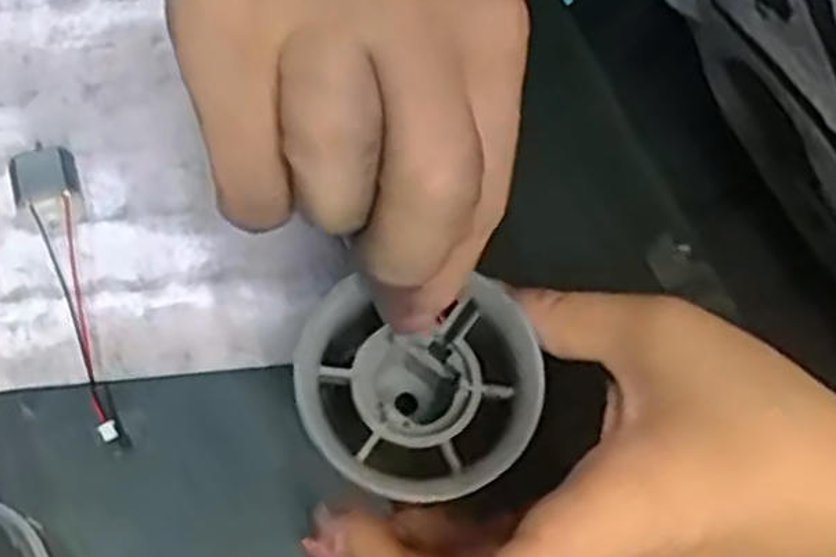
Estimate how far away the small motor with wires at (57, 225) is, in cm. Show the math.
Opposite edges: (42, 147), (102, 442)
Actual span ≈ 8.7 cm
Apparent span = √((102 - 42)² + (442 - 147)²) = 301 px
Focal length ≈ 910 px
Depth = focal length · actual span / apparent span = 910 · 8.7 / 301 = 26.3 cm
